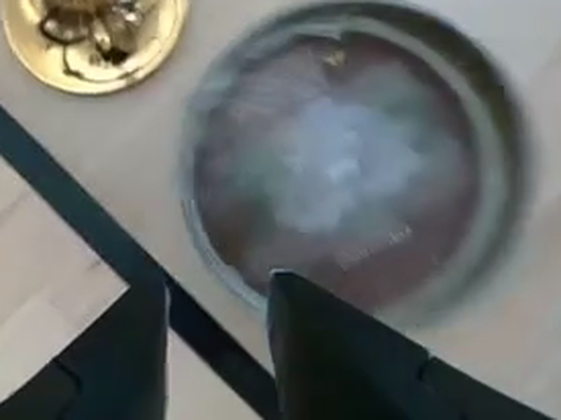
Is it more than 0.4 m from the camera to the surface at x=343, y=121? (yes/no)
no
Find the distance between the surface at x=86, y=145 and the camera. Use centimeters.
21.9 cm
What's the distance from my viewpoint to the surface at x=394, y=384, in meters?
0.072 m
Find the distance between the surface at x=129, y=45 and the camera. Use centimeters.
21.5 cm
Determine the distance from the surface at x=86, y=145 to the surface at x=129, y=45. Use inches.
1.5 in
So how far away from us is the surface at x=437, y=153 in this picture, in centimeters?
23.4 cm
